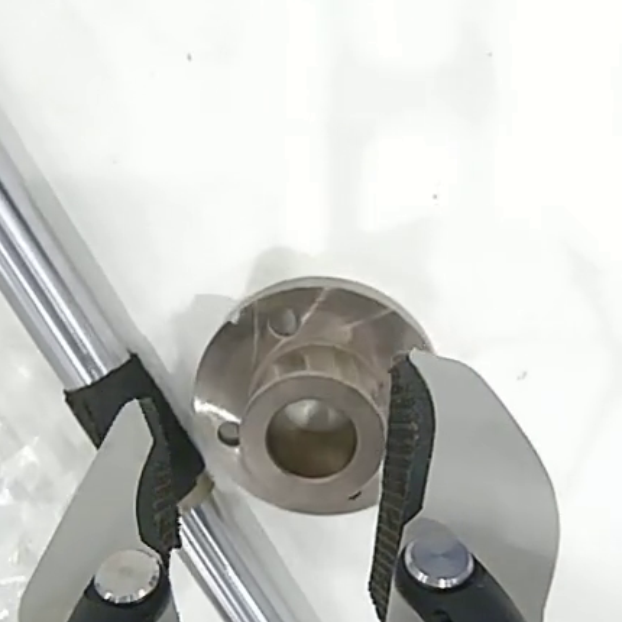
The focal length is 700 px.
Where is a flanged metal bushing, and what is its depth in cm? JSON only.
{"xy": [292, 389], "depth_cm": 13.8}
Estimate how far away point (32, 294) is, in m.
0.15
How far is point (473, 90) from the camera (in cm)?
13.5
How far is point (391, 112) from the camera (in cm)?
13.8
